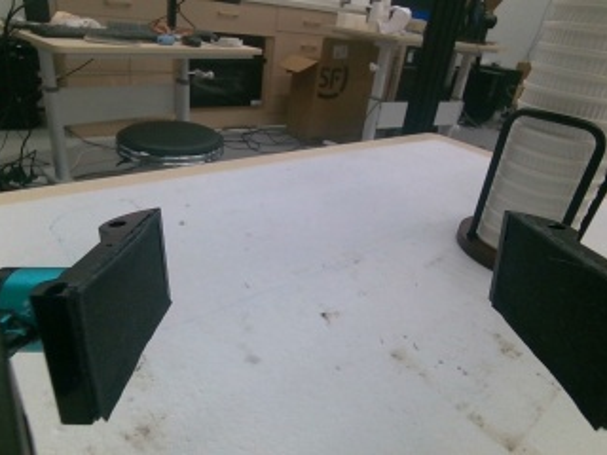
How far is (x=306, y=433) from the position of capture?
0.192 m

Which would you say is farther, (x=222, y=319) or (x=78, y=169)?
(x=78, y=169)

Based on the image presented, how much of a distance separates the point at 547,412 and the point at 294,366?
0.136m

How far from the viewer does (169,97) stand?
190.0cm

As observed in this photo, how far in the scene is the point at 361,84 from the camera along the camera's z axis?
8.764 ft

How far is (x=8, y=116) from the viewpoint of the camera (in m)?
2.204

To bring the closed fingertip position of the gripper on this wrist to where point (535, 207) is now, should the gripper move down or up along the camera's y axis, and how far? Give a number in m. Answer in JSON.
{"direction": "up", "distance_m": 0.023}

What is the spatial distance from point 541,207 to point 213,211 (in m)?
0.273

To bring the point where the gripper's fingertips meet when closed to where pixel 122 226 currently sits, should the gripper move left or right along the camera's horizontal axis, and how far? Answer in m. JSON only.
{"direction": "left", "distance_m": 0.048}

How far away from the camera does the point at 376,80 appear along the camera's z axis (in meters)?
2.270

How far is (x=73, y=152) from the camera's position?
6.905 ft

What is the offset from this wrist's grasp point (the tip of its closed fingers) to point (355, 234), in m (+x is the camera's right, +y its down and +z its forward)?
(0.040, -0.001, 0.259)

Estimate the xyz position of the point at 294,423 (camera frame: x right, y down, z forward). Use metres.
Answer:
(-0.004, 0.093, 0.195)

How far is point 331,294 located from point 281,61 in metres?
2.815

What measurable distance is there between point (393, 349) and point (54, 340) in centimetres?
21.2

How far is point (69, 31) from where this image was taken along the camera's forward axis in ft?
4.264

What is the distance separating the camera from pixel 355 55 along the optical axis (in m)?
2.559

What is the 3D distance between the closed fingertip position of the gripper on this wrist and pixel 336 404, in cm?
12.5

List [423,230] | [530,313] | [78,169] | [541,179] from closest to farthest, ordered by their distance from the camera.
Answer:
1. [530,313]
2. [541,179]
3. [423,230]
4. [78,169]

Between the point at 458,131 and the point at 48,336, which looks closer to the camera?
the point at 48,336

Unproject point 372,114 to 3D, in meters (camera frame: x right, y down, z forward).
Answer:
(0.389, -0.637, 2.335)

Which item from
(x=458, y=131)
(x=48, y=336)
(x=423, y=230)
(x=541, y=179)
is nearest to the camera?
(x=48, y=336)

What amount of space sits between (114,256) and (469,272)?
0.313m

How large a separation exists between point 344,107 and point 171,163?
179.1 centimetres

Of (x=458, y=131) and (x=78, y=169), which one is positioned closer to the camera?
(x=78, y=169)

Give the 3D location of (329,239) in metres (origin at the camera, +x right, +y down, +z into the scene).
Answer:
(0.022, 0.011, 0.358)

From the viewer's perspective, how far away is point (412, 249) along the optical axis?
1.183 ft
